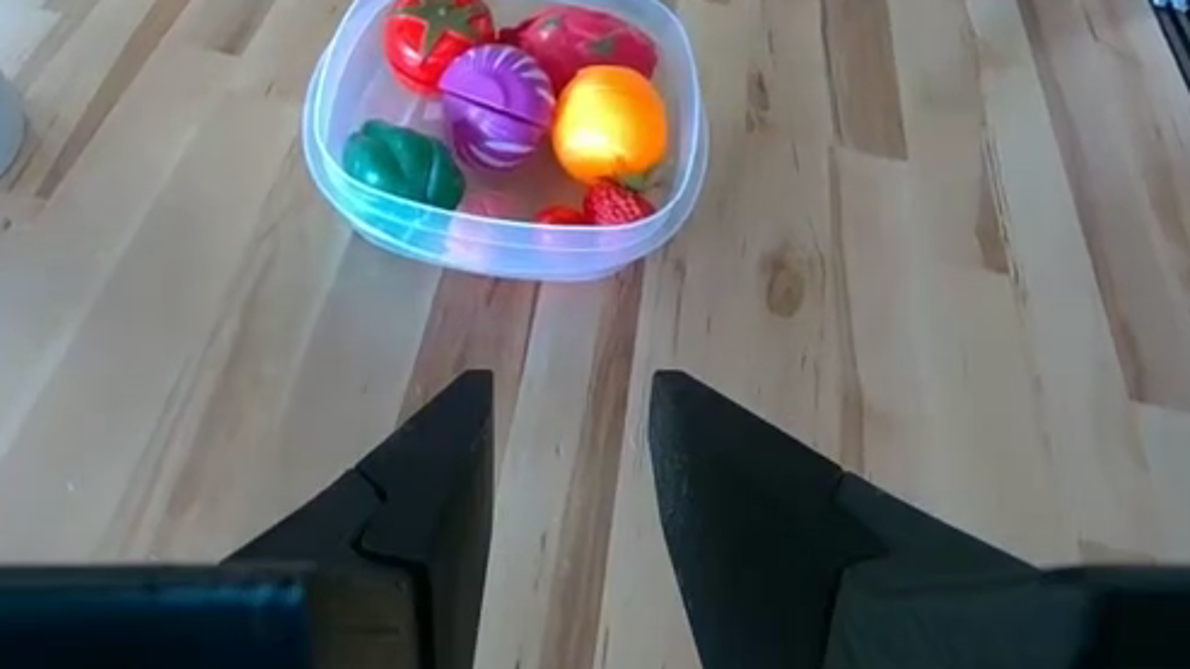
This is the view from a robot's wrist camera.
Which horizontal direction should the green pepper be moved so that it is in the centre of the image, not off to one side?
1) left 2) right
2) right
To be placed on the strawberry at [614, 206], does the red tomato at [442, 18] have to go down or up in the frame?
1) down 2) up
1) down
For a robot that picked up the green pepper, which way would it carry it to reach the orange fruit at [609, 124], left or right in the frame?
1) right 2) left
1) right
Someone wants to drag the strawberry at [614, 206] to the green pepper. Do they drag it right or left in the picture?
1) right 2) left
2) left
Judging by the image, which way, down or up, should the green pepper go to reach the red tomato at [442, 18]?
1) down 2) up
2) up
